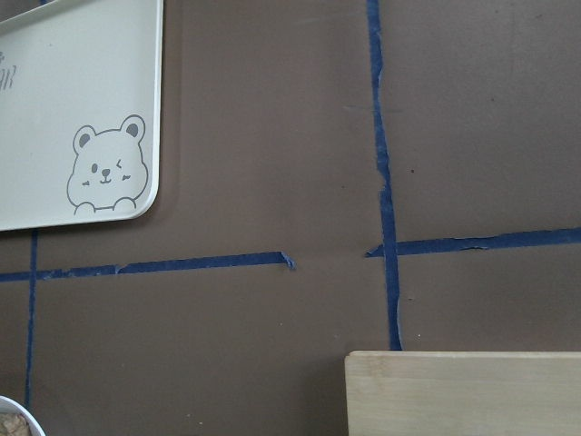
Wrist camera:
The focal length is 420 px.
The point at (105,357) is 0 inches above the tabletop.
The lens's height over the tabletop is 13 inches.
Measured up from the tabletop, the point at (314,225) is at 0 inches.
